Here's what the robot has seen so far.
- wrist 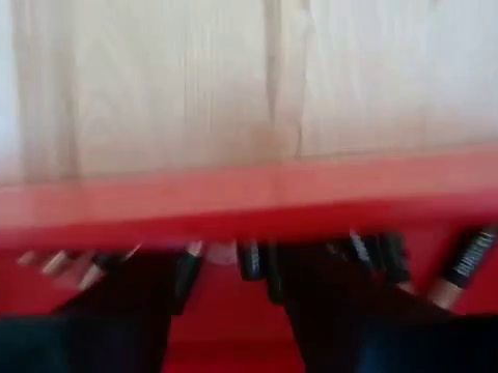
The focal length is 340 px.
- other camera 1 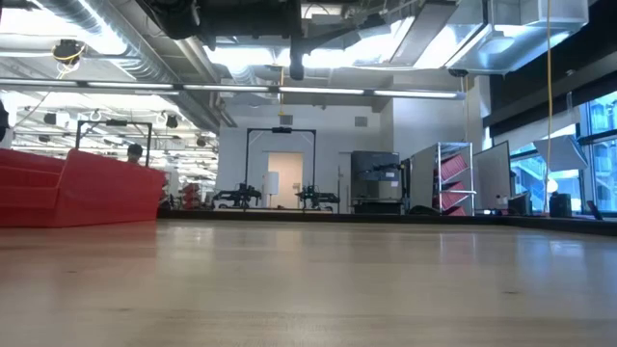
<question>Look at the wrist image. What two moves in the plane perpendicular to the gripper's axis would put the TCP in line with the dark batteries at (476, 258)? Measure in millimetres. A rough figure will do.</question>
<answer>97 to the right / 17 down</answer>
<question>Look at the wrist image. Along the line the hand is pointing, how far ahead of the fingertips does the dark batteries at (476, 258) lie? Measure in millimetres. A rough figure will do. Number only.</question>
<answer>16</answer>
